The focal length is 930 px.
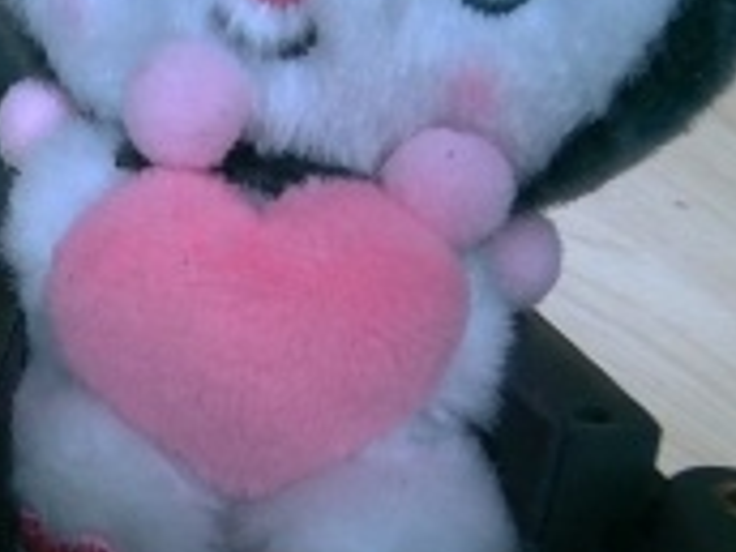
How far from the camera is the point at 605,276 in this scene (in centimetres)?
33.7

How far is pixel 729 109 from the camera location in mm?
349

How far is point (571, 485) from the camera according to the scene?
74 mm

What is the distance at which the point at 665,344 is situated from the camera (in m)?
0.339

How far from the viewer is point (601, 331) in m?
0.335

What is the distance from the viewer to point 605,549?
0.077 metres

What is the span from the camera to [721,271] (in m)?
0.344

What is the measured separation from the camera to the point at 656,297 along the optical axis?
33.9 centimetres

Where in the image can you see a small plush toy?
[276, 246]
